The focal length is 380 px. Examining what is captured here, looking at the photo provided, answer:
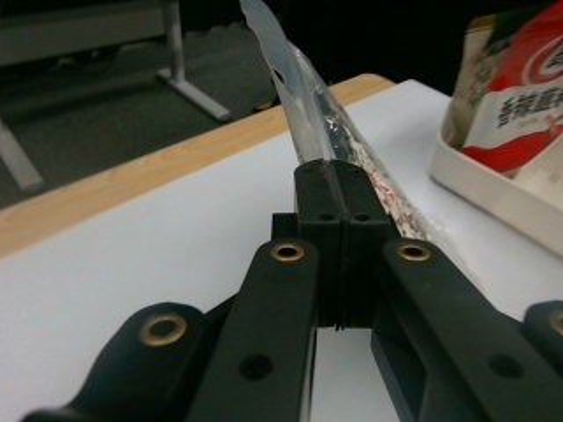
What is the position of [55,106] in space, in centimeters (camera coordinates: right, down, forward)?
(-94.9, -44.1, 165.3)

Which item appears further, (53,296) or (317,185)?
(53,296)

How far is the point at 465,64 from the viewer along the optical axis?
333 mm

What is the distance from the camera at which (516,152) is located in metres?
0.369

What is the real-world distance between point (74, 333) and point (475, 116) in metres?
0.362

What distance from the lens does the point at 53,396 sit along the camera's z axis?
23.0 centimetres

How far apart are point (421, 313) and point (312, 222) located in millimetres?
34

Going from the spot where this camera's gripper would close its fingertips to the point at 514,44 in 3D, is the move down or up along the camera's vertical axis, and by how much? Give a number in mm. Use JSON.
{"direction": "up", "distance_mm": 123}

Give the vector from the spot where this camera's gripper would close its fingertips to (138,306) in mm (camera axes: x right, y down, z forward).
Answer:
(-112, 73, 170)

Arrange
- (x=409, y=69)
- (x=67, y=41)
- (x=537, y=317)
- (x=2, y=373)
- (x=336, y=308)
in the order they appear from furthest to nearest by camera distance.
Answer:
(x=67, y=41) > (x=409, y=69) > (x=2, y=373) > (x=336, y=308) > (x=537, y=317)

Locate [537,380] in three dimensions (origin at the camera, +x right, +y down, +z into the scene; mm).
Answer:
(33, 22, 47)

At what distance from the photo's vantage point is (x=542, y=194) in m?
0.416

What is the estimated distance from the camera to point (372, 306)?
9.2 cm

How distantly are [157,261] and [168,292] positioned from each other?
0.032 meters

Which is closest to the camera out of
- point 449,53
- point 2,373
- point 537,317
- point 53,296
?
point 537,317

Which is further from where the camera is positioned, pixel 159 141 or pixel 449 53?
pixel 159 141

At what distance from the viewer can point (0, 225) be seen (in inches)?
13.31

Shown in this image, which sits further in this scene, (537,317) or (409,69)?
(409,69)

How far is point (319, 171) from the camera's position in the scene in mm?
122

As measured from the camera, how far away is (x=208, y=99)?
1.771 m

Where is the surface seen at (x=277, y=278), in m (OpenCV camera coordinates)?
(-0.001, 0.012, 0.070)

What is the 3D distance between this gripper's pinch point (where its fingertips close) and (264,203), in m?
0.262

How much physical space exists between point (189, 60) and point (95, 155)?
922mm

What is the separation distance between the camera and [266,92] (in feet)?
6.385

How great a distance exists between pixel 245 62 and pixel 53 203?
1.990 m

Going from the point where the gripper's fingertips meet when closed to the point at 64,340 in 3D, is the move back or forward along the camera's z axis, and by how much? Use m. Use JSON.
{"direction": "forward", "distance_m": 0.148}

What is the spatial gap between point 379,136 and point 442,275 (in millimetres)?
435
